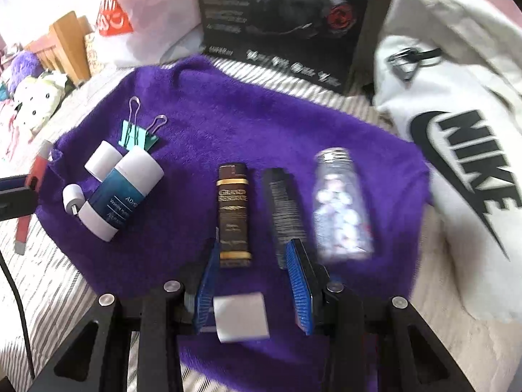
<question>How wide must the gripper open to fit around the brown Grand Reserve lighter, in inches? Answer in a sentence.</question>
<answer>The span of the brown Grand Reserve lighter from edge to edge is 0.8 in.</answer>
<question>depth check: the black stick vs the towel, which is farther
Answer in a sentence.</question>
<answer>Of the black stick and the towel, the one with the larger depth is the towel.</answer>
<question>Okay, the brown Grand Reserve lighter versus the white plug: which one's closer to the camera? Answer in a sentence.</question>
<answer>Between the brown Grand Reserve lighter and the white plug, the one more in the foreground is the white plug.</answer>
